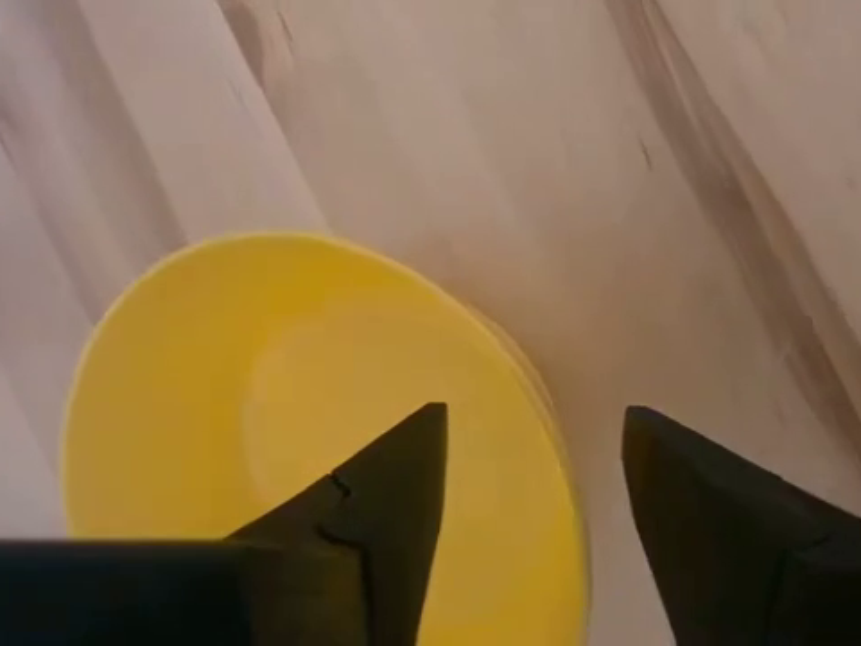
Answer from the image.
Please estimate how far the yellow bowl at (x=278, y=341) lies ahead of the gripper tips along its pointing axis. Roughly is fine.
6 cm
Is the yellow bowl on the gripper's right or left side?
left
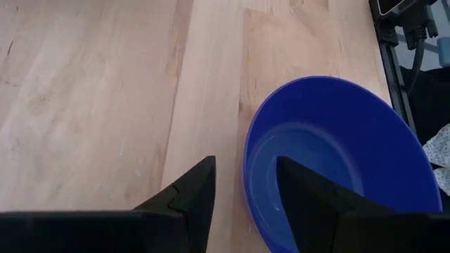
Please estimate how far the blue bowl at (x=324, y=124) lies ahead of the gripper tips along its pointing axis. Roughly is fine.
8 cm
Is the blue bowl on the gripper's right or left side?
right
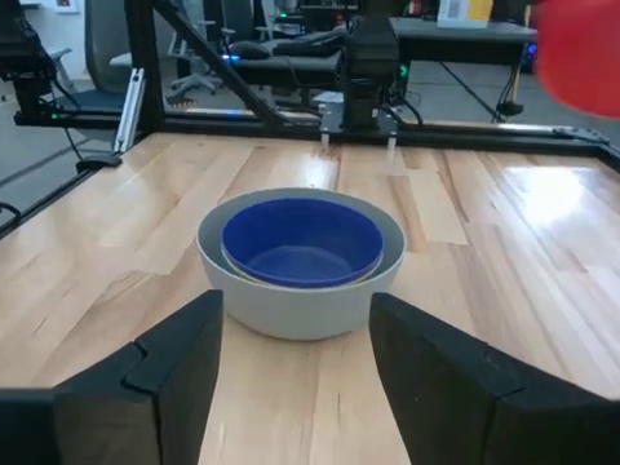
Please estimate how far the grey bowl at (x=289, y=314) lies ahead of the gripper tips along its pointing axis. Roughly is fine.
14 cm
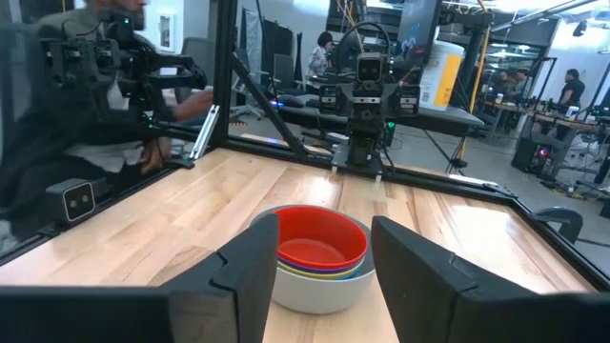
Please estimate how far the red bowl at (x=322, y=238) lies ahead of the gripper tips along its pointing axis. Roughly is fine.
25 cm
